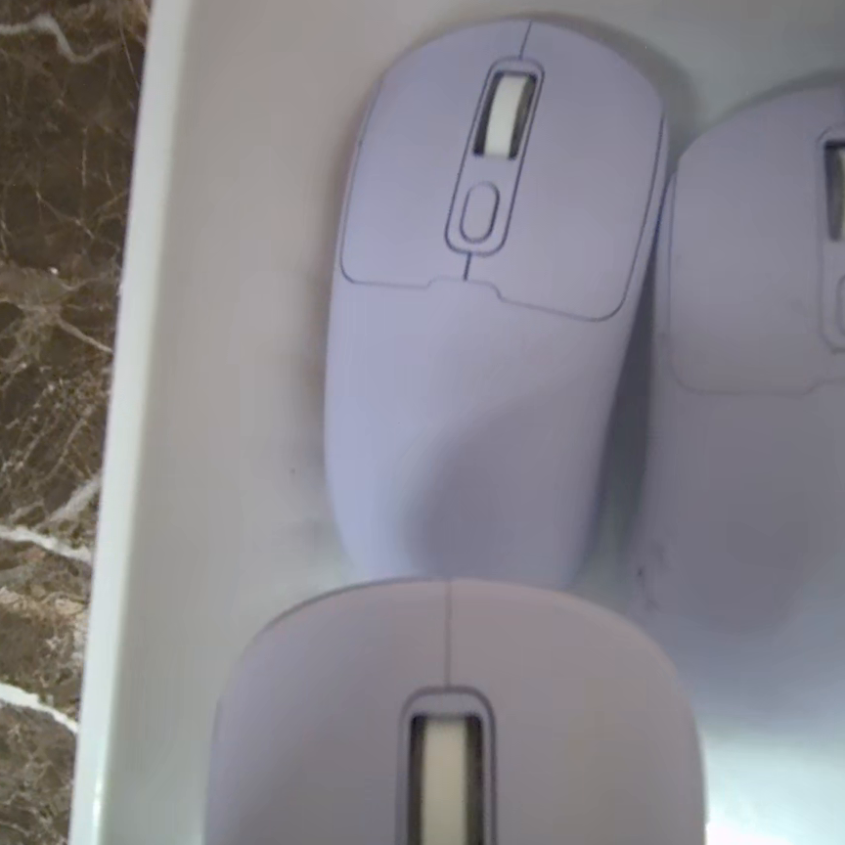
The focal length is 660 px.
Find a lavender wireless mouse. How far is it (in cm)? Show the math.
Pixel: (507, 173)
Edges: (335, 274), (628, 335)
Size in the image = sqrt((628 - 335)^2 + (335 - 274)^2) = 299 px
Real size ≈ 5.1 cm
Distance = focal length * real size / size in the image = 660 * 5.1 / 299 = 11.3 cm
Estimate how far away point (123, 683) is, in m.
0.100
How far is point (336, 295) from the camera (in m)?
0.116
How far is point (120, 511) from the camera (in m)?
0.096
